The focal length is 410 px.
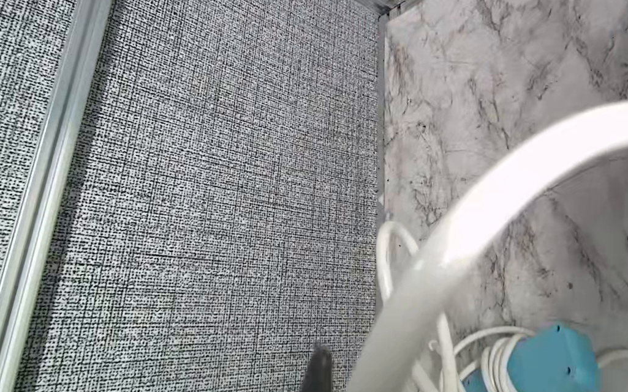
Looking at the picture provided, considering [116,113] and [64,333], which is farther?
[116,113]

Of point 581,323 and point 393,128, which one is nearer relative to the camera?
point 581,323

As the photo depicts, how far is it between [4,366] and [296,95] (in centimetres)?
45.3

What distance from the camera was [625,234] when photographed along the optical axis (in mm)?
403

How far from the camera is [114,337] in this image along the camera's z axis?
48.1 centimetres

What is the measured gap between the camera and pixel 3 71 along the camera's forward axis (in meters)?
0.430

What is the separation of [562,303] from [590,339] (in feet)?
0.127

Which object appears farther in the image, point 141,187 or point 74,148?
point 141,187

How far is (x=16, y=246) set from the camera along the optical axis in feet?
1.318

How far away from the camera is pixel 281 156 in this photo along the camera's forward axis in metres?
0.624

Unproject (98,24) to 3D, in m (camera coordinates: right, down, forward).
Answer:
(-0.237, -0.180, 0.448)

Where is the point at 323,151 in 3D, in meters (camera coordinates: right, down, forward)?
(0.019, -0.072, 0.670)

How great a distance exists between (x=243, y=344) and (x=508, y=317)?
0.329m

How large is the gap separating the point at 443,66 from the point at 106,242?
0.507 meters

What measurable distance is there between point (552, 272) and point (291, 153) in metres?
0.373

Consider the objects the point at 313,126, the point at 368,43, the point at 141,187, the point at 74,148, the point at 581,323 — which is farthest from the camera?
the point at 368,43

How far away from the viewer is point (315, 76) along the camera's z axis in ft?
2.210

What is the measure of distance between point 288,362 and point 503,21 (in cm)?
53.4

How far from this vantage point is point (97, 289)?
1.553 feet

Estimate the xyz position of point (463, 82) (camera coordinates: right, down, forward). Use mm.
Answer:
(221, -158, 576)

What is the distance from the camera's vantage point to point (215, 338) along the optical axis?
0.546 metres

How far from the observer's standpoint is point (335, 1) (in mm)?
716

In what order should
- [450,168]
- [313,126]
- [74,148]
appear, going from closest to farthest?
[74,148] < [450,168] < [313,126]
